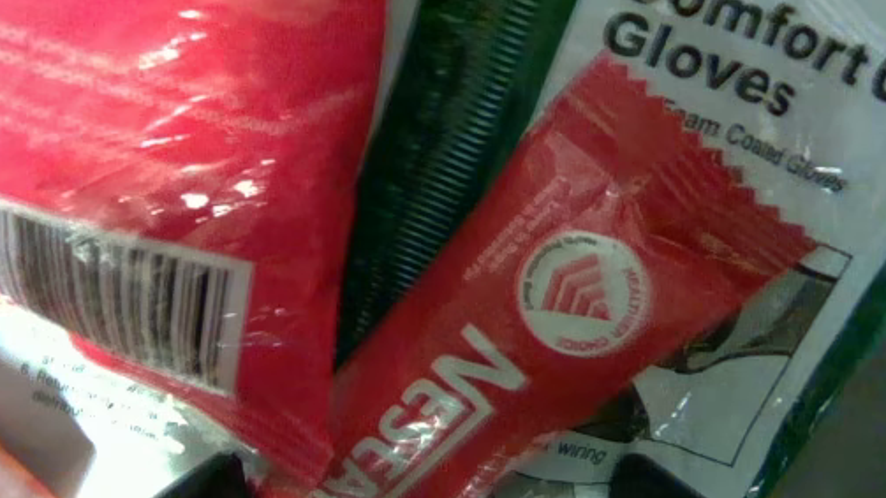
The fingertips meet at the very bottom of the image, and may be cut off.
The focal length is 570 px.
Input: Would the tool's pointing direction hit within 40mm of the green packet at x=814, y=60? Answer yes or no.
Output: No
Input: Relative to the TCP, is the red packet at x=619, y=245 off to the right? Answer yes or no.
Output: Yes
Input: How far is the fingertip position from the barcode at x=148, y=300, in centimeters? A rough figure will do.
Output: 5cm away.
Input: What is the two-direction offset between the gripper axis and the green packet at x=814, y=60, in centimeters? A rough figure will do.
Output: Move 5cm to the right and 7cm up.
